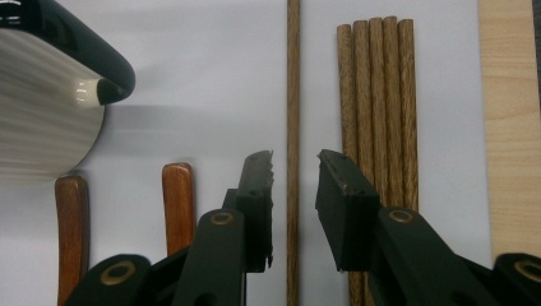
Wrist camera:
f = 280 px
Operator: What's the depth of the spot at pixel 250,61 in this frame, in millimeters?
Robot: From the viewpoint of this photo, the spot at pixel 250,61 is 151 mm away.
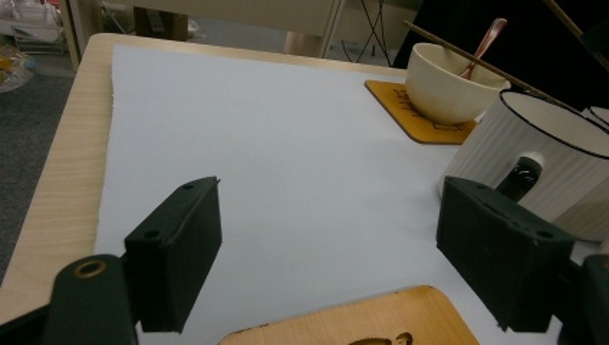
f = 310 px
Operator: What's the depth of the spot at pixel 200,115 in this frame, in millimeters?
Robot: From the viewpoint of this photo, the spot at pixel 200,115 is 279 mm away.
